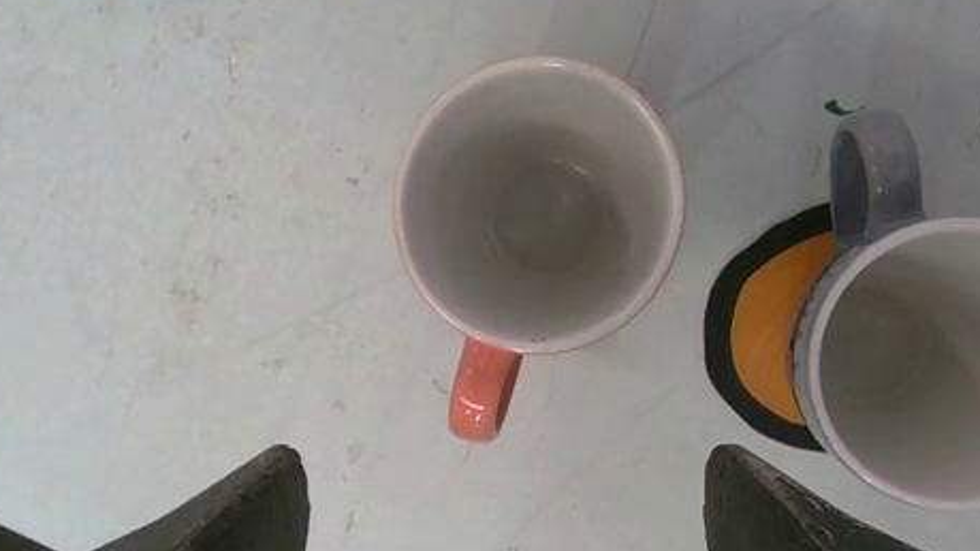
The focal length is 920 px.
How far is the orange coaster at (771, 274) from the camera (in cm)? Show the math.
Actual span ≈ 6.7 cm
Opposite edges: (759, 431), (774, 228)
Apparent span = sqrt((774 - 759)^2 + (431 - 228)^2) = 204 px
Depth = focal length * actual span / apparent span = 920 * 6.7 / 204 = 30.2 cm
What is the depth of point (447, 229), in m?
0.247
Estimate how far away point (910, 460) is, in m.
0.233
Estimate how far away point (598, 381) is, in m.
0.312
